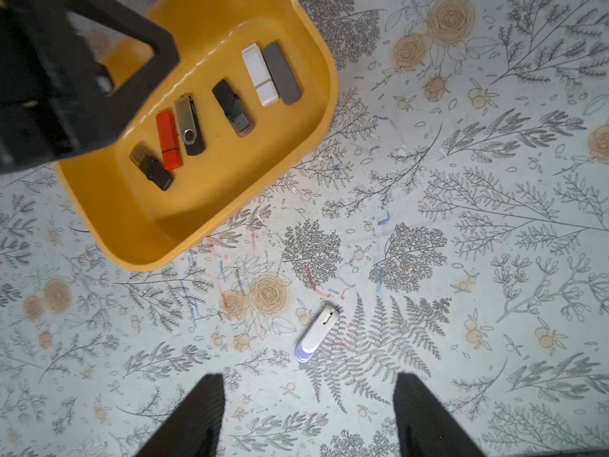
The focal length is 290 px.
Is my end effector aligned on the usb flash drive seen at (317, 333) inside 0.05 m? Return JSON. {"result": false}
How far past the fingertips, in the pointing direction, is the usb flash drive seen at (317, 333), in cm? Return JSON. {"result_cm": 14.3}
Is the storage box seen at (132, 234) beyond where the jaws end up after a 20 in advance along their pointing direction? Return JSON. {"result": false}
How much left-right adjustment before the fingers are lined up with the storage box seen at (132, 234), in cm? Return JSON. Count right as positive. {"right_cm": -17.5}
